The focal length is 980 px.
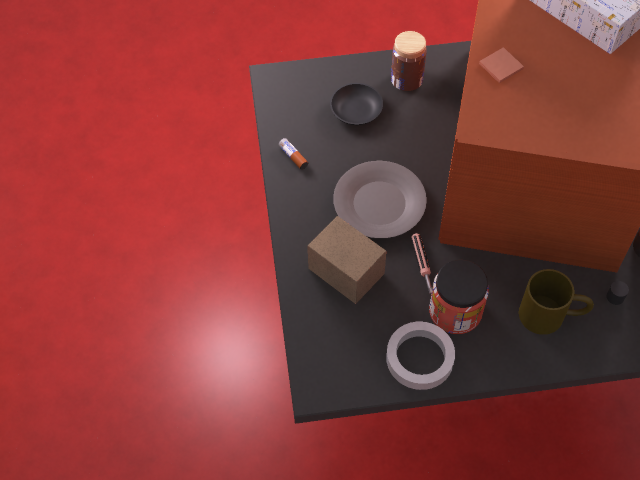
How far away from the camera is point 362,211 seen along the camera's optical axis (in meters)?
1.679

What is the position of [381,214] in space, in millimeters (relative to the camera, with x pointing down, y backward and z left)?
(-43, -1675, -105)

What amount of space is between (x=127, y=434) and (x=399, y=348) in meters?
0.830

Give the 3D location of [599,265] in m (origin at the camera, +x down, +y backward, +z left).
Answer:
(0.042, -1.608, -0.456)

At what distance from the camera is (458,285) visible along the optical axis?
1490 mm

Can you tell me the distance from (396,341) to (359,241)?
6.64 inches

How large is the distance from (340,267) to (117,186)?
1.084 meters

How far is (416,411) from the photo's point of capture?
2.146 metres

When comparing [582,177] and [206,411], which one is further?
[206,411]

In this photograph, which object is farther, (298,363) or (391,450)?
(391,450)

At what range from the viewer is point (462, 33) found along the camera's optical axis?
271.3cm

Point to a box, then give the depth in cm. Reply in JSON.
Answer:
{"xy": [346, 259], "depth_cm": 154.8}

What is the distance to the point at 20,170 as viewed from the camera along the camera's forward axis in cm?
249.4

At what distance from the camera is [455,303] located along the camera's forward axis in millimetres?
1477

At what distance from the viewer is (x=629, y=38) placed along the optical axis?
1.507 metres

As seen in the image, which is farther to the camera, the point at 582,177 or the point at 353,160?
the point at 353,160

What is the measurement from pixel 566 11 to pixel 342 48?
124.1 centimetres

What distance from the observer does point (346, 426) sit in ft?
6.988
